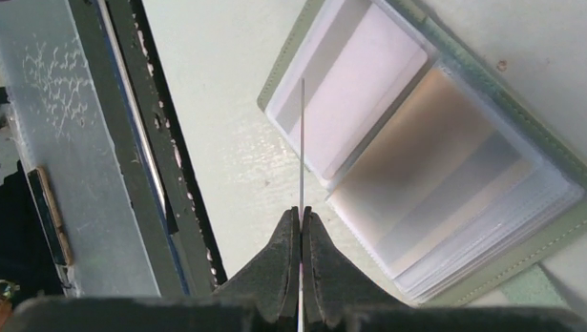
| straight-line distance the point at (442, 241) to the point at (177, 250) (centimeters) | 28 |
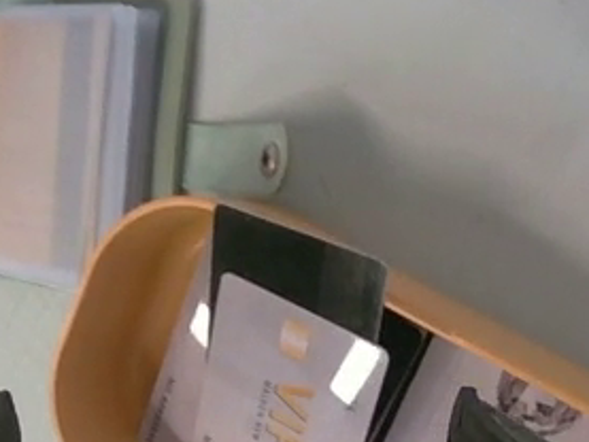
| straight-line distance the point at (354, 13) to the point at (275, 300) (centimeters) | 9 |
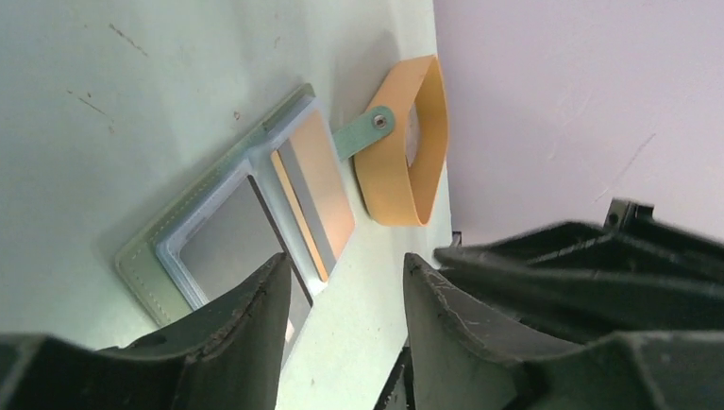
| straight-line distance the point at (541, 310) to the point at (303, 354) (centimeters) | 14 |
